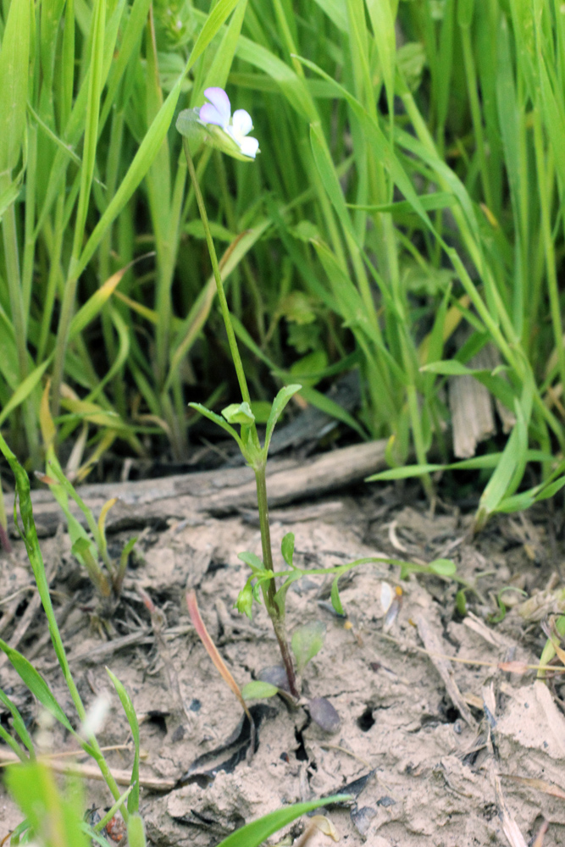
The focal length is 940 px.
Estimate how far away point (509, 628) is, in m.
0.174
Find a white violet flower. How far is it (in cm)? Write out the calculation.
Location: (229, 121)
Edges: (204, 91), (257, 152)
Size in pixels = √((257 - 204)² + (152 - 91)²) = 81 px
True size ≈ 1.1 cm
Distance from the camera = focal length × true size / size in pixels = 940 × 1.1 / 81 = 12.8 cm
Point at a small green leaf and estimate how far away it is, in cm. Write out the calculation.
Location: (135, 737)
Edges: (108, 667), (138, 810)
Size in pixels = √((138 - 108)² + (810 - 667)²) = 146 px
True size ≈ 2.0 cm
Distance from the camera = focal length × true size / size in pixels = 940 × 2.0 / 146 = 12.9 cm
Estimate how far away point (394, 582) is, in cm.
18.0
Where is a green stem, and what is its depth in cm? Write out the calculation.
Location: (218, 278)
Edges: (185, 138), (248, 402)
Size in pixels = √((248 - 185)² + (402 - 138)²) = 271 px
True size ≈ 3.9 cm
Distance from the camera = focal length × true size / size in pixels = 940 × 3.9 / 271 = 13.5 cm
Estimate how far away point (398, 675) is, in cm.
16.7
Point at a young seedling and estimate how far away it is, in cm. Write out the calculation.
Location: (244, 418)
Edges: (206, 92), (299, 694)
Size in pixels = √((299 - 206)² + (694 - 92)²) = 609 px
True size ≈ 8.8 cm
Distance from the camera = focal length × true size / size in pixels = 940 × 8.8 / 609 = 13.6 cm
